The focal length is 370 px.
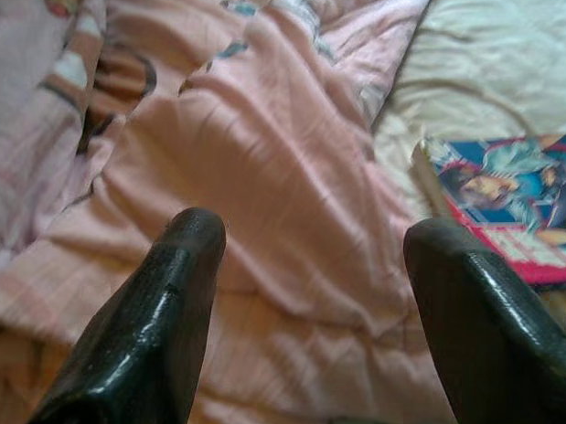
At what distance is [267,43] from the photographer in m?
0.297

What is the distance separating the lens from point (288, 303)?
20.7 cm

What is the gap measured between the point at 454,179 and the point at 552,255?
9.2 centimetres

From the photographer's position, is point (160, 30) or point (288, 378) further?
point (160, 30)

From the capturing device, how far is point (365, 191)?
227mm

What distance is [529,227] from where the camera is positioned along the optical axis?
285 millimetres

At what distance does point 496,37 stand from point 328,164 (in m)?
0.433

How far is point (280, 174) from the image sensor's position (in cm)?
21.8

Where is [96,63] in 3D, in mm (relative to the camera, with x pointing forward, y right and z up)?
(366, -186, 148)

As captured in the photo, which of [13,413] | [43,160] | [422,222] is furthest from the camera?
[43,160]

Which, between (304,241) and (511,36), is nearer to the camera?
(304,241)

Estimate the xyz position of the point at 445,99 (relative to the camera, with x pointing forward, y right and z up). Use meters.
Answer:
(0.402, 0.179, 0.125)

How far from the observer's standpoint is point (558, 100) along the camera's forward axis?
1.359 ft

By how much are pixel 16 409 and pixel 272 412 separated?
5.12 inches

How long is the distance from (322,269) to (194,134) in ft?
0.371

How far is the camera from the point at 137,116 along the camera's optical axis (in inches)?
9.71

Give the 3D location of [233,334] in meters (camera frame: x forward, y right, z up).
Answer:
(0.203, -0.028, -0.068)

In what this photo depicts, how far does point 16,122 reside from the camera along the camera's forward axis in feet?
0.877

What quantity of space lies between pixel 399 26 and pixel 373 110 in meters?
0.180

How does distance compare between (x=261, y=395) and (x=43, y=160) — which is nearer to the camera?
(x=261, y=395)

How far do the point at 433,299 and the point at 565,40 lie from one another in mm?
611

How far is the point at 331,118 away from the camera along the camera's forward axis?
0.249 metres

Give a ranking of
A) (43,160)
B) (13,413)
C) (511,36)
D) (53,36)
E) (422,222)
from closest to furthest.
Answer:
(422,222) < (13,413) < (43,160) < (53,36) < (511,36)
